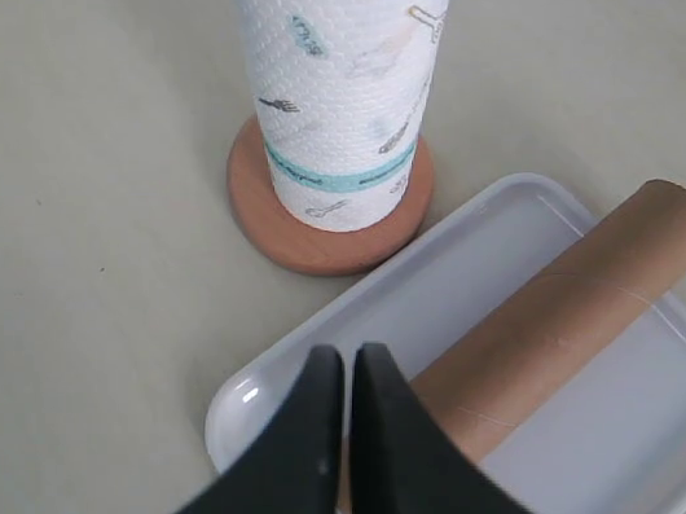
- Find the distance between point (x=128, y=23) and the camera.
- I'd say 43.1 centimeters.
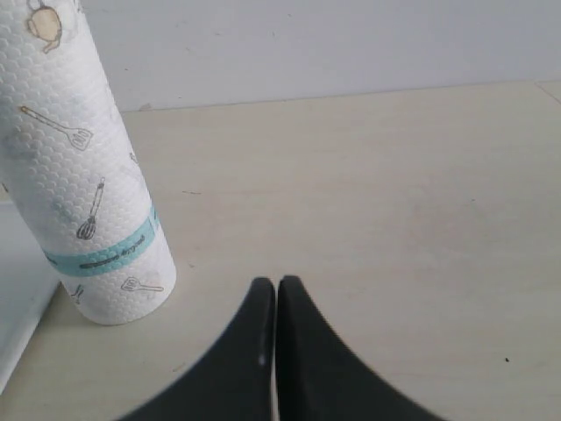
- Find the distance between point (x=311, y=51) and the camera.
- I'd say 61.3 centimeters.
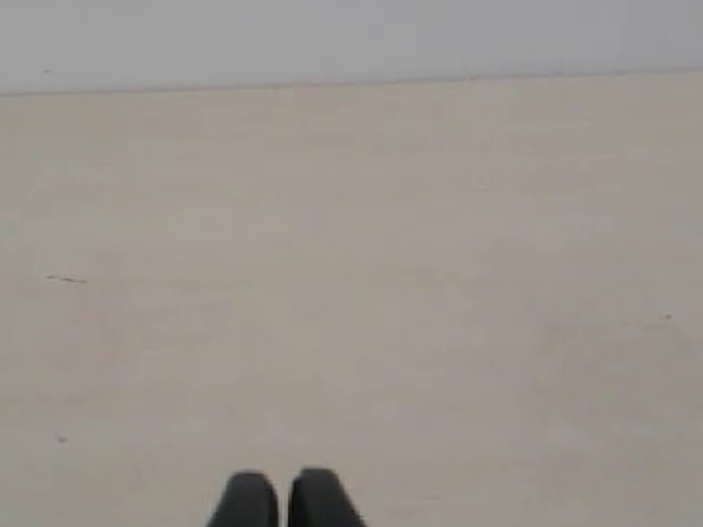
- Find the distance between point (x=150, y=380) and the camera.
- I'd say 39.8 centimeters.
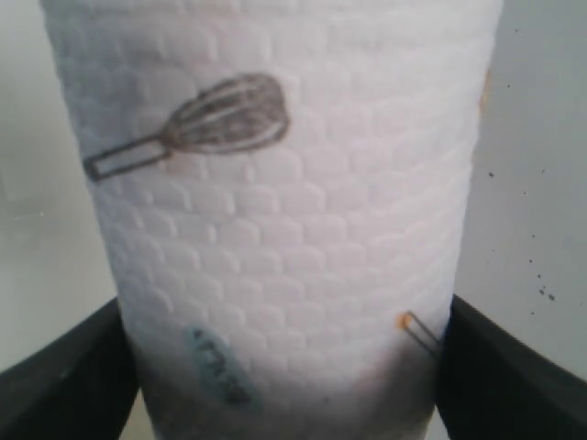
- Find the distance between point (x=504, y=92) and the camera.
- I'd say 37.4 centimeters.
